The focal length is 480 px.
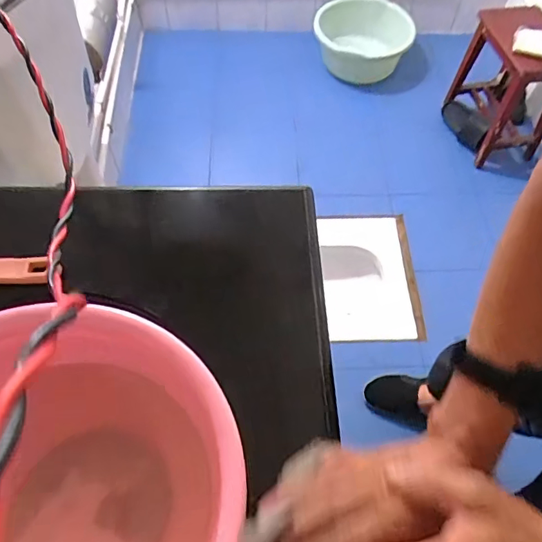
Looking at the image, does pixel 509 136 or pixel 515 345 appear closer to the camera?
pixel 515 345

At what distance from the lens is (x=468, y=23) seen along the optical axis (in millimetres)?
1863

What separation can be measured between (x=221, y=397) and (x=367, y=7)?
1.741 m

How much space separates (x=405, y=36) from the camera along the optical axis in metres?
1.799

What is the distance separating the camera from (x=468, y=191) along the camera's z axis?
1.538 meters

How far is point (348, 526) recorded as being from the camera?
34.5 cm

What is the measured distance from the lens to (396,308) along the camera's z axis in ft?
5.043

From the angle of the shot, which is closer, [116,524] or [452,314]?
[116,524]

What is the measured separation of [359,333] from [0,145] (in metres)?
1.124

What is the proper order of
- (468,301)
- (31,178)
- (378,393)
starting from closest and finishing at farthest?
(31,178), (378,393), (468,301)

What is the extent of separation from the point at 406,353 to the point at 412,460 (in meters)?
0.926

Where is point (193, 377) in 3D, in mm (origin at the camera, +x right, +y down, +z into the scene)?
(-72, 100, 455)

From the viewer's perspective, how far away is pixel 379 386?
1.198 metres

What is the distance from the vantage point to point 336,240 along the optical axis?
4.769 ft

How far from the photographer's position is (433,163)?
5.264 feet

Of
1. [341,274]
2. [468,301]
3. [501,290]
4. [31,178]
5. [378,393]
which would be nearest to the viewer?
[501,290]

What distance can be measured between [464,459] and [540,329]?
0.379 ft

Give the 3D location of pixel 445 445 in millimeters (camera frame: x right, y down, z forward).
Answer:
(139, 139, 373)

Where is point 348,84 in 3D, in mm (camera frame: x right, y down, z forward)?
(294, -701, 1793)

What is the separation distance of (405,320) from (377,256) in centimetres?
23.7

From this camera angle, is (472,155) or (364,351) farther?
(472,155)

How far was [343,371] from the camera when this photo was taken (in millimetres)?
1254

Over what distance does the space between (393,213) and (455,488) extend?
48.77 inches
